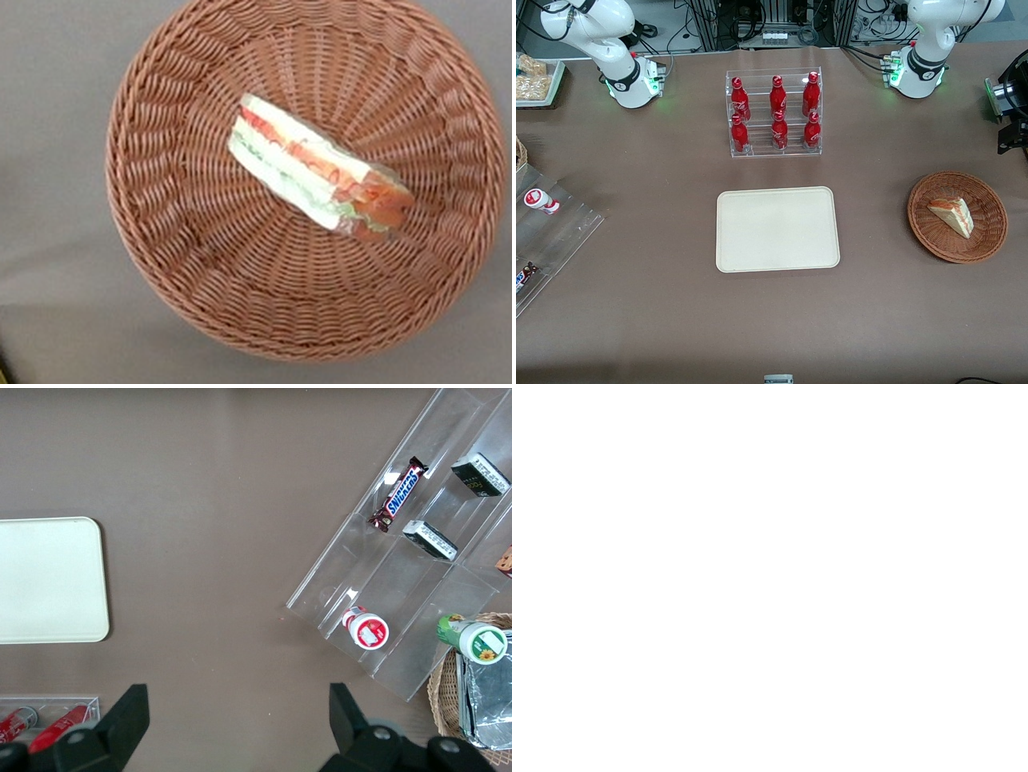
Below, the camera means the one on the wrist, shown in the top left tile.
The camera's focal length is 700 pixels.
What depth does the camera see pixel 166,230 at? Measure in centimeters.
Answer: ~57.0 centimeters
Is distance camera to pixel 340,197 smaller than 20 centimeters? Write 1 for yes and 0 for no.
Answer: 0
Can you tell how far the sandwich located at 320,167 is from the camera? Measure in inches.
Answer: ~18.0 inches
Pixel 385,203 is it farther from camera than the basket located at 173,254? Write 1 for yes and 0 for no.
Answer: 0
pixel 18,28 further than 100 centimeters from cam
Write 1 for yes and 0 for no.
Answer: 0
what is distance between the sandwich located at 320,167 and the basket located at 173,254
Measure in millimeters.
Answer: ~166 millimeters
